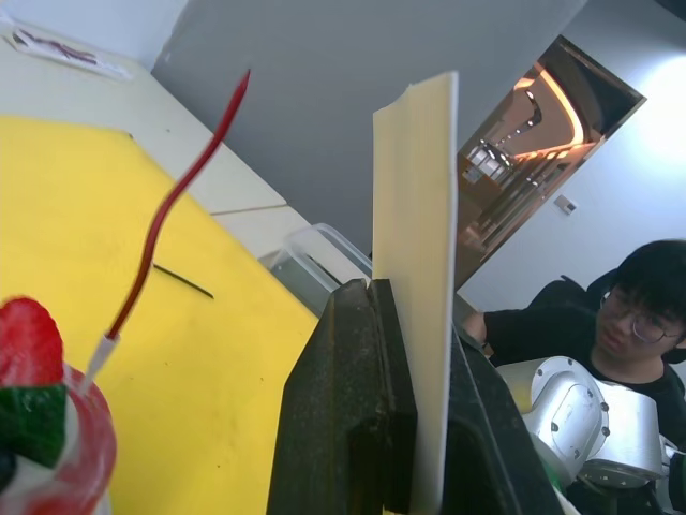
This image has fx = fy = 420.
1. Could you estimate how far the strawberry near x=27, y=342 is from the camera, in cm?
Its depth is about 12.3 centimetres.
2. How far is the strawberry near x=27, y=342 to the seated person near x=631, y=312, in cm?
About 98.2 centimetres apart.
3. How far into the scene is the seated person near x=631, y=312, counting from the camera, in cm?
83.8 centimetres, roughly.
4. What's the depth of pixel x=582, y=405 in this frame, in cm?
Roughly 23.3 centimetres from the viewpoint.
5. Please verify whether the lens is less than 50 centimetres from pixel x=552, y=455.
Yes.
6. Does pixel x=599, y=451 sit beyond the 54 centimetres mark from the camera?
No.
